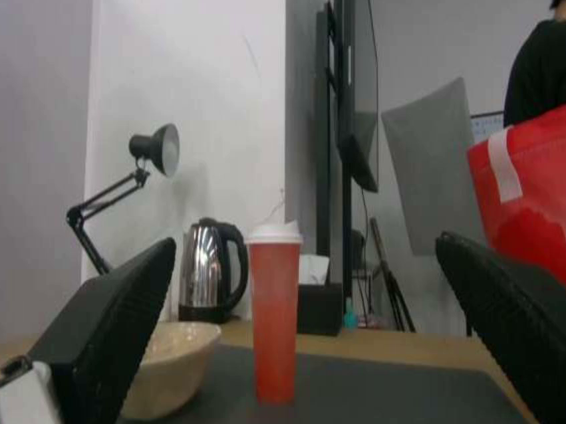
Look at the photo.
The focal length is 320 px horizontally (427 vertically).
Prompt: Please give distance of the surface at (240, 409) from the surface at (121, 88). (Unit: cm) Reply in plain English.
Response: The distance from the surface at (240, 409) to the surface at (121, 88) is 114.7 cm.

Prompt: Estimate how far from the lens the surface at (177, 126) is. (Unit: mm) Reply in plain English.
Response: The surface at (177, 126) appears at a camera distance of 1146 mm.

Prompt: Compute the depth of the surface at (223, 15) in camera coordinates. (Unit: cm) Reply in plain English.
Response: The distance between the lens and the surface at (223, 15) is 110.5 cm.

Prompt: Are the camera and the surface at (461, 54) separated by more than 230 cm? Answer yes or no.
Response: yes

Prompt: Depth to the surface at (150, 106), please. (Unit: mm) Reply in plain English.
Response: In this image, the depth of the surface at (150, 106) is roughly 1193 mm.

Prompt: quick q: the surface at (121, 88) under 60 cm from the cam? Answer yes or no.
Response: no

